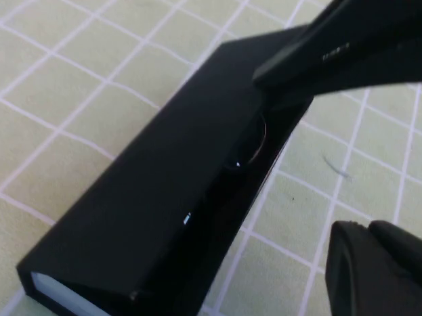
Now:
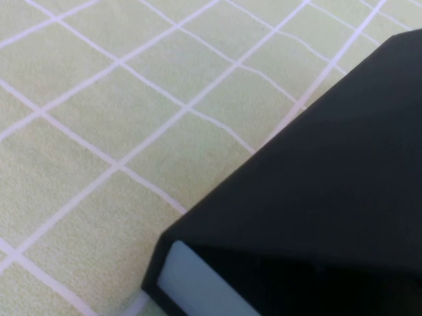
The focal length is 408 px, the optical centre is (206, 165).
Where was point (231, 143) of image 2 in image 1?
[96, 157]
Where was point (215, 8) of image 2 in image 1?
[88, 28]
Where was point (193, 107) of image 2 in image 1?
[64, 129]
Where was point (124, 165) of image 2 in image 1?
[1, 192]
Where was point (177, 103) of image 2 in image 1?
[49, 128]
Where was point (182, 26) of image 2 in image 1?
[56, 52]
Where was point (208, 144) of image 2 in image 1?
[76, 161]
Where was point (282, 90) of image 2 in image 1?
[147, 100]
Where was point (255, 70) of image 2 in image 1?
[123, 84]
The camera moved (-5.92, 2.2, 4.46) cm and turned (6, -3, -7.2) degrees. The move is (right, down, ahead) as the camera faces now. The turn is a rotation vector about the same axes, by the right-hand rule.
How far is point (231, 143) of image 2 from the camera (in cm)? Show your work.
In image 1: (96, 157)
Lens distortion: small
Corrected for the turn = (96, 157) rotated by (-6, 3, 7.2) degrees = (118, 187)
Parallax in x = 118 - 231 = -113 px
Pixels from centre = 118 - 206 = -88 px
Depth = (focal length * move right - pixels from centre * move ahead) / parallax = (408 * (-5.92) - (-88) * 4.46) / (-113) = (-2415.36 - (-392.48)) / (-113) = -2022.88 / (-113) = 17.9 cm
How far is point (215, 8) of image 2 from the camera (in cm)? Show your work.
In image 1: (88, 28)
Lens distortion: small
Corrected for the turn = (88, 28) rotated by (-6, 3, 7.2) degrees = (129, 64)
Parallax in x = 129 - 215 = -86 px
Pixels from centre = 129 - 206 = -77 px
Depth = (focal length * move right - pixels from centre * move ahead) / parallax = (408 * (-5.92) - (-77) * 4.46) / (-86) = (-2415.36 - (-343.42)) / (-86) = -2071.94 / (-86) = 24.1 cm
